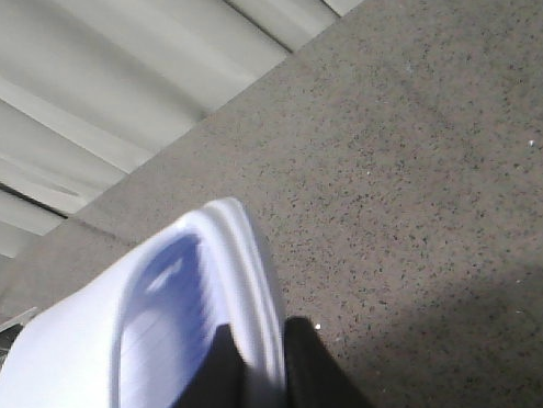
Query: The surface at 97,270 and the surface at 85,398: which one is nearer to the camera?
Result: the surface at 85,398
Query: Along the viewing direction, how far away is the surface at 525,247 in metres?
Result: around 0.310 metres
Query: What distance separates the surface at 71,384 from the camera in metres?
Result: around 0.143 metres
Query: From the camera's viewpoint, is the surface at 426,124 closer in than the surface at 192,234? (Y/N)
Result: N
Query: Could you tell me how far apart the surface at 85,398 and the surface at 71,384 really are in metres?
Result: around 0.008 metres
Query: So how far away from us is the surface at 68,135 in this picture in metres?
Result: around 0.801 metres
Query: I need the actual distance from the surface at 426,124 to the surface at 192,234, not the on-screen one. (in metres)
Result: around 0.313 metres
